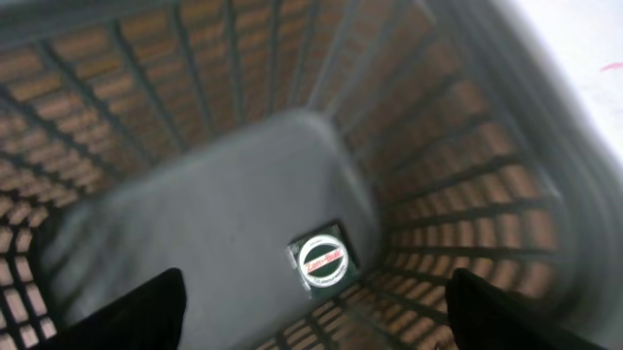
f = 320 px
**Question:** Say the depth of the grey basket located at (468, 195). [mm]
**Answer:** around 264 mm

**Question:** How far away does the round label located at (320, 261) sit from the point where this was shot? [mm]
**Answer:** around 358 mm

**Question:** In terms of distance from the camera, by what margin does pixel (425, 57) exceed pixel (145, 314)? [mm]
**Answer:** around 165 mm

